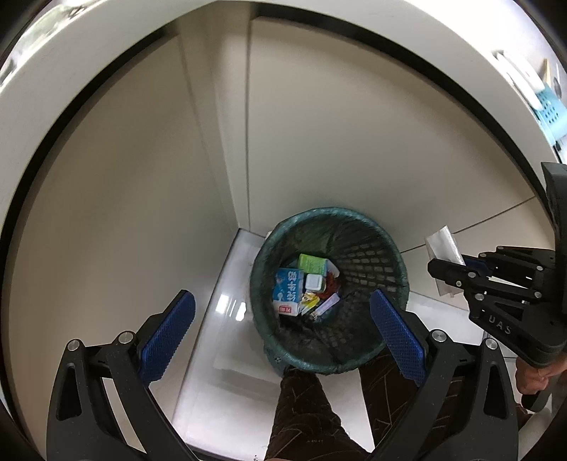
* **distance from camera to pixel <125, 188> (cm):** 14.2
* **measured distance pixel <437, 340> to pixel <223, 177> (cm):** 40.1
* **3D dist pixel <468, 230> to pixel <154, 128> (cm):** 45.5
